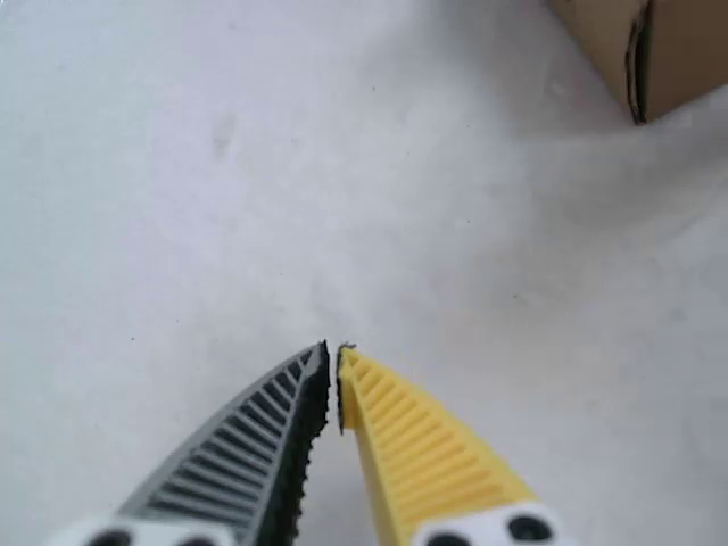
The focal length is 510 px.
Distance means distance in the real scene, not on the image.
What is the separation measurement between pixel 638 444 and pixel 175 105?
278 millimetres

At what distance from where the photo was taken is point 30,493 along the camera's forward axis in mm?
236

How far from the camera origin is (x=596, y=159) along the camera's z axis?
175 millimetres

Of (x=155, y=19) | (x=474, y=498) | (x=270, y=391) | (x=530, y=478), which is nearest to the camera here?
(x=474, y=498)

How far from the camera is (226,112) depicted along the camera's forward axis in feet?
0.890

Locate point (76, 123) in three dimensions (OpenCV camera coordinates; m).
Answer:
(-0.189, -0.099, 0.337)

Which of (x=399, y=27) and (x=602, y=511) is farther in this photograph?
(x=399, y=27)

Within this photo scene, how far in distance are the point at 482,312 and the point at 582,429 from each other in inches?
1.82

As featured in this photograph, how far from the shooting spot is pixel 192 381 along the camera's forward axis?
0.710 ft

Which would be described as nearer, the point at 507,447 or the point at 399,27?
the point at 507,447

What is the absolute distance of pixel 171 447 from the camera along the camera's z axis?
0.688 ft

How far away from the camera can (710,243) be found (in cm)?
15.1

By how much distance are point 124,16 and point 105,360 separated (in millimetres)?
253

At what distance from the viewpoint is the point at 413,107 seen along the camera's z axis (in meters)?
0.217

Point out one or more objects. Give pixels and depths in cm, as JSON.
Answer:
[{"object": "box", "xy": [648, 46], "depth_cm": 13.5}]

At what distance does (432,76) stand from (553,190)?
0.078 metres

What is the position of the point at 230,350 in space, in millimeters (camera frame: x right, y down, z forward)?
(-56, 32, 214)

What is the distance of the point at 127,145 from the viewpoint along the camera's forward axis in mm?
301
